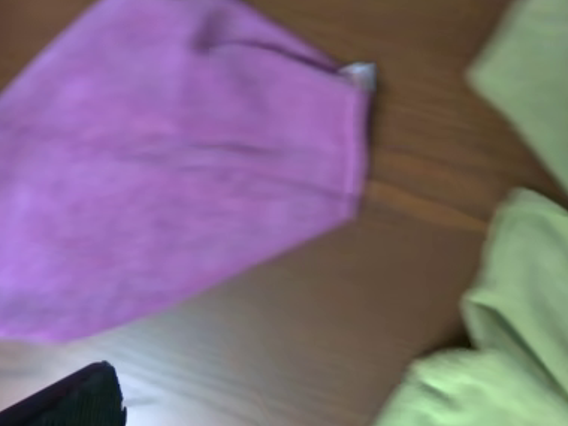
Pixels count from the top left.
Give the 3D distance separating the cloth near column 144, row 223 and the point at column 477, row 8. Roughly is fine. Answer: approx 30 cm
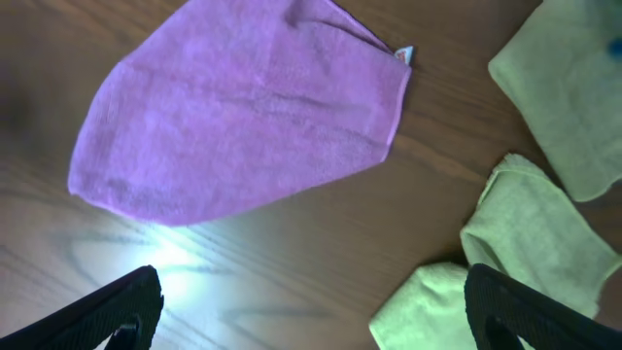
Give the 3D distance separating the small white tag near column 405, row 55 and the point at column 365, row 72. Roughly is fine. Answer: approx 4 cm
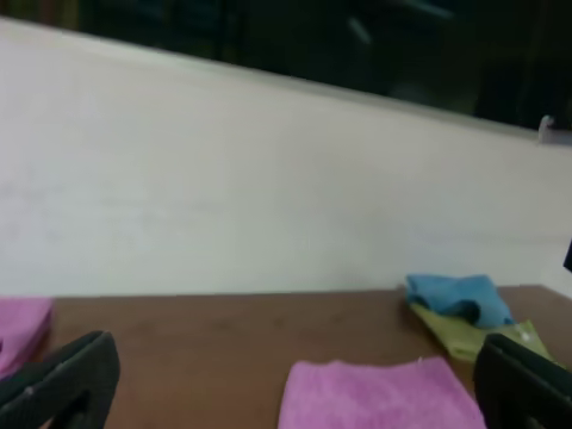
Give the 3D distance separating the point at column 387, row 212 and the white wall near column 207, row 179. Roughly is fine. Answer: approx 37 cm
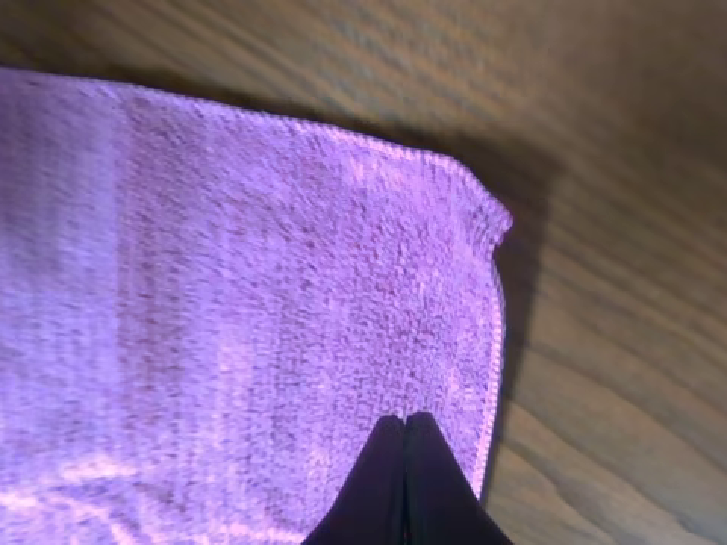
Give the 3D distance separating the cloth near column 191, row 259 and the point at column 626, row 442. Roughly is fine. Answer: approx 16 cm
